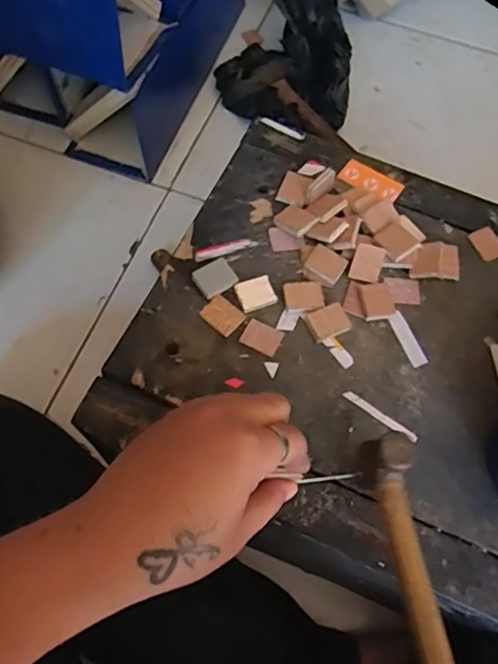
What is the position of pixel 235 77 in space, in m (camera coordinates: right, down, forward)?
(-0.018, -0.327, 0.725)

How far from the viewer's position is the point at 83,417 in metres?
0.32

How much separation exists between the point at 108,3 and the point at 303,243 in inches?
11.61

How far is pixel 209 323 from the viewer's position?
352 millimetres

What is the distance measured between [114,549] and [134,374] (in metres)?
0.13

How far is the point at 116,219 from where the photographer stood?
620mm

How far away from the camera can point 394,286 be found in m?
0.37

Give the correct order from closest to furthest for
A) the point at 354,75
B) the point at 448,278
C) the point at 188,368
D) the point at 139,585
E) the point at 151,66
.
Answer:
the point at 139,585, the point at 188,368, the point at 448,278, the point at 151,66, the point at 354,75

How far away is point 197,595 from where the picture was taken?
39.9 centimetres

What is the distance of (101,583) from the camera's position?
21.4 centimetres

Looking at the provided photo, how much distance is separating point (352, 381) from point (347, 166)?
0.17 m

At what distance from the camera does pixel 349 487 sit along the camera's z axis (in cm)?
31.1

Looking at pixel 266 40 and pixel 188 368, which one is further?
pixel 266 40

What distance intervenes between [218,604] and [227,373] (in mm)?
189

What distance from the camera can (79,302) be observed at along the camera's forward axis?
0.58 m

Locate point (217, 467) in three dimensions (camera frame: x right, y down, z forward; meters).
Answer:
(-0.013, 0.057, 0.230)

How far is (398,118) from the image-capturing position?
0.73 m

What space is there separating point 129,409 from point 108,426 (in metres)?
0.01

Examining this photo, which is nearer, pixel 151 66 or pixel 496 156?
pixel 151 66

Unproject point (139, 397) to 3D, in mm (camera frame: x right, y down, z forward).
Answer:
(-66, 40, 330)

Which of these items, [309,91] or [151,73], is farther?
[309,91]

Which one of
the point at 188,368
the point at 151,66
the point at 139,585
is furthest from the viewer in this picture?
the point at 151,66

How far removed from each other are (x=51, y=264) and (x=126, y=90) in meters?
0.20
